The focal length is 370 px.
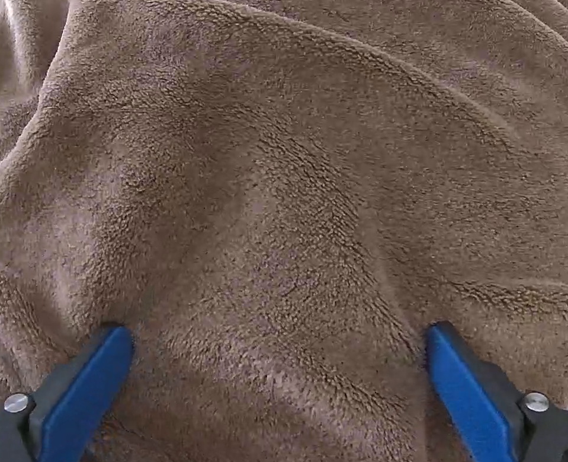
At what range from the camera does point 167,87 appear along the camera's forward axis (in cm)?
11.5

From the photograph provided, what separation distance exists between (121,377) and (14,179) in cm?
8.2

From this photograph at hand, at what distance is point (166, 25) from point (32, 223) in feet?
0.291

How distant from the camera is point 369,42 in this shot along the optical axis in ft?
0.401

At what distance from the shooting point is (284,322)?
108mm

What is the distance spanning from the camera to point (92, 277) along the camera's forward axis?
0.103 m

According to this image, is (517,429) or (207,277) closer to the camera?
(517,429)

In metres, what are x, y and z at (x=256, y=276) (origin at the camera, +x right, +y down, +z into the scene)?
(-0.008, 0.014, 0.110)

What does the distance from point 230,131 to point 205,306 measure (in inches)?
2.23

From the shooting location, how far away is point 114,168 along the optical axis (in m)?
0.110

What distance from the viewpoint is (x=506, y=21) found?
117mm

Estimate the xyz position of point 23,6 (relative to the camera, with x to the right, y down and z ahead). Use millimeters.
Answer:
(-134, -114, 125)

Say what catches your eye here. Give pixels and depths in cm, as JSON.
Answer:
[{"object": "brown fleece garment", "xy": [299, 112], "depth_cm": 11.7}]

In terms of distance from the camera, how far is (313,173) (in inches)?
4.47

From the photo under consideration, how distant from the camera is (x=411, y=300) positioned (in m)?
0.112

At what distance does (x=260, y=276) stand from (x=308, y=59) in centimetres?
7.5

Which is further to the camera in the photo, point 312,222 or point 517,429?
point 312,222
